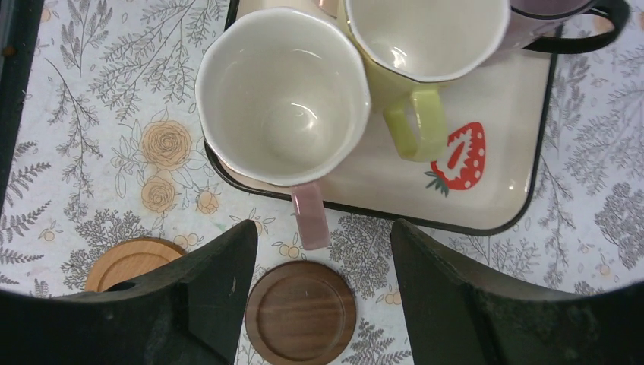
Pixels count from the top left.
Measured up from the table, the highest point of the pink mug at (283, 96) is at one hundred eighteen millimetres.
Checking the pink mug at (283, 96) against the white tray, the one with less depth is the pink mug.
